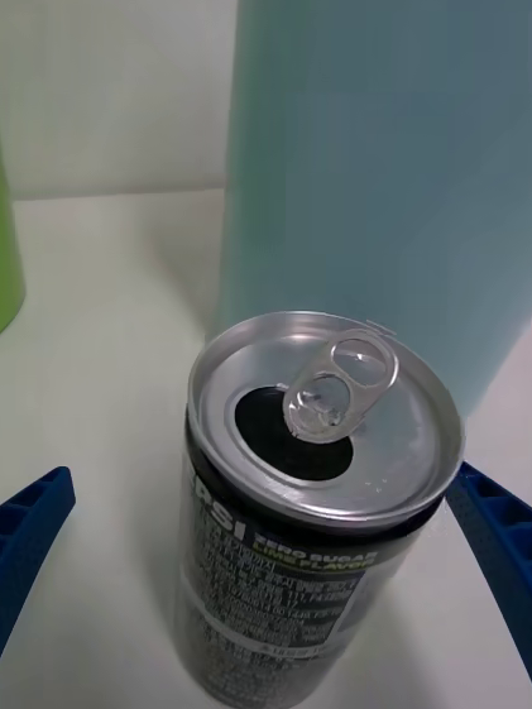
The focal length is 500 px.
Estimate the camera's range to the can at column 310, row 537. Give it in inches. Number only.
3.2
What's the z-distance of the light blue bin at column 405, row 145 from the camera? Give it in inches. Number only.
5.7
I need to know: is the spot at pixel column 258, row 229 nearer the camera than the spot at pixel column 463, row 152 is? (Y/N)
N
